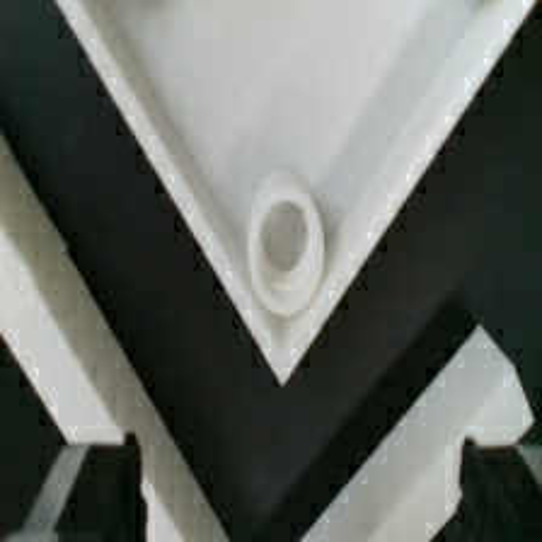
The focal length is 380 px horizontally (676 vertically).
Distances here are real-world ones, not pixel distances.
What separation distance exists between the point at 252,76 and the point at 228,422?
10.1 cm

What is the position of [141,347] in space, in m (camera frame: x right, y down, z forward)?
(-0.068, 0.023, 0.194)

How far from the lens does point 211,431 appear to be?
203 mm

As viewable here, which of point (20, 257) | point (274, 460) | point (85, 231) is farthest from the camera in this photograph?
point (274, 460)

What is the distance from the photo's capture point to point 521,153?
18.7 centimetres

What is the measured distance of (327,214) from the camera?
185 millimetres

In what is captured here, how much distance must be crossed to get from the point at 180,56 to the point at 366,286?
10.8 cm

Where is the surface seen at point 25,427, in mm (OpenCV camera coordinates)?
(-132, 48, 202)

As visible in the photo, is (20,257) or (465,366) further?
(465,366)

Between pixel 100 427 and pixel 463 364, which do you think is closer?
pixel 100 427

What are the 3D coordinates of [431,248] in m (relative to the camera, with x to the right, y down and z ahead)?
(0.078, -0.005, 0.191)

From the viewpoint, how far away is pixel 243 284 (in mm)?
161

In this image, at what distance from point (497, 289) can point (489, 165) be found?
37mm

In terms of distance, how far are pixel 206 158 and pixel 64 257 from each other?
2.87 inches

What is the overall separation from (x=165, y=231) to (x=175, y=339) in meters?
0.032

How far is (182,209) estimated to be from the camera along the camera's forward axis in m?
0.154

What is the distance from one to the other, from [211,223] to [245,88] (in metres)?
0.040

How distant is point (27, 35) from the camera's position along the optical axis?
16.7 cm

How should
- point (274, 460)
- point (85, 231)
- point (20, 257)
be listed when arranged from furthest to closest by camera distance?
1. point (274, 460)
2. point (85, 231)
3. point (20, 257)

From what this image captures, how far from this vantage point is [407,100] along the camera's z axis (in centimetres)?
17.7

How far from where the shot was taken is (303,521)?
0.215 m

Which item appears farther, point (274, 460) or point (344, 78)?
point (274, 460)

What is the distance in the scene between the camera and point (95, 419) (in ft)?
0.560
